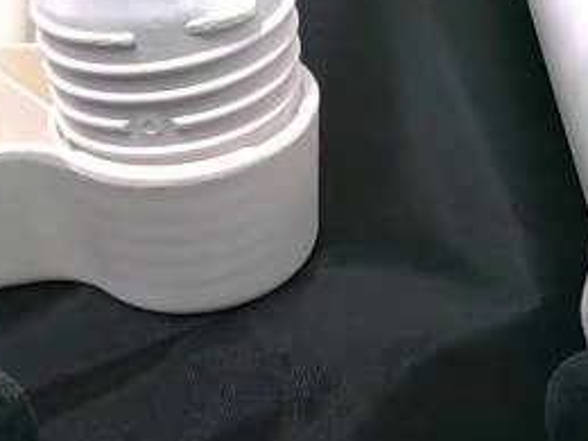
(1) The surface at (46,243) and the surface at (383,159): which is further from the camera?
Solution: The surface at (383,159)
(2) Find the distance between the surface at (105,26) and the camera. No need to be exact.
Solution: Approx. 15 centimeters
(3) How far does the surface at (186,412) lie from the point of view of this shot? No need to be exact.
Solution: Approx. 16 centimeters
